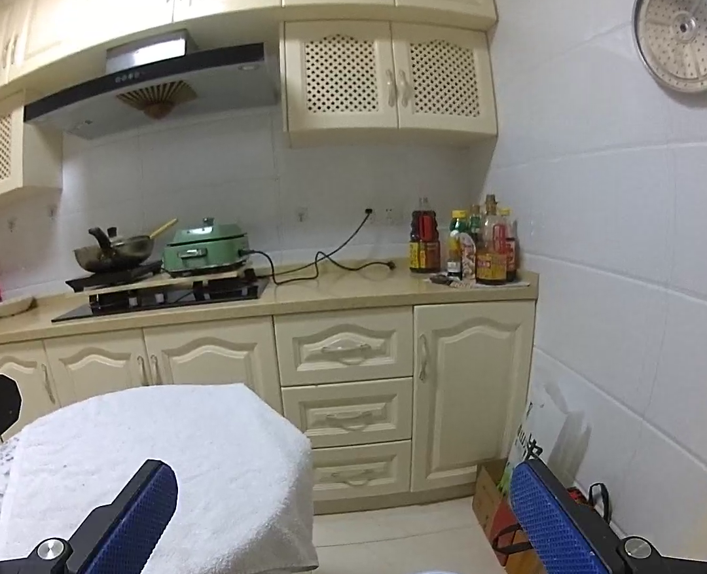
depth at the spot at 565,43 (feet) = 2.7
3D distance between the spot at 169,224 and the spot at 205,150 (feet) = 1.1
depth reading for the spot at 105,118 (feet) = 4.0
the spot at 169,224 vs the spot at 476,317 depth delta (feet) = 0.8
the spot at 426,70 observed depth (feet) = 4.1
